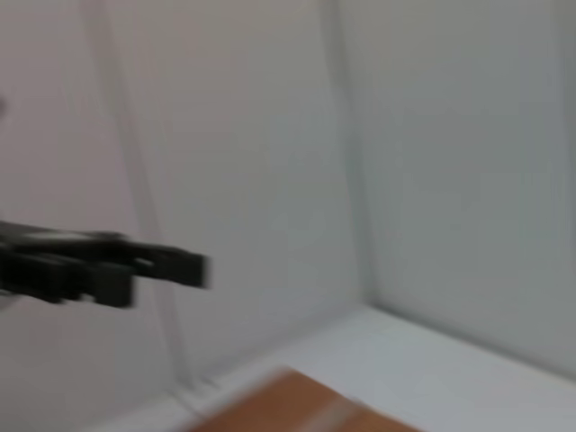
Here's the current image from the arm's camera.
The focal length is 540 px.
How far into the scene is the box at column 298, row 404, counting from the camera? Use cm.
Approximately 74.6 cm.
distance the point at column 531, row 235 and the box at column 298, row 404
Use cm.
roughly 39.9 cm
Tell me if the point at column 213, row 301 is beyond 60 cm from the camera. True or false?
True
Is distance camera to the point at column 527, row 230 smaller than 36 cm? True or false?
False
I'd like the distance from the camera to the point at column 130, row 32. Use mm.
Estimated at 775 mm.
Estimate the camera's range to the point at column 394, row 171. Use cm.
About 94.5 cm.
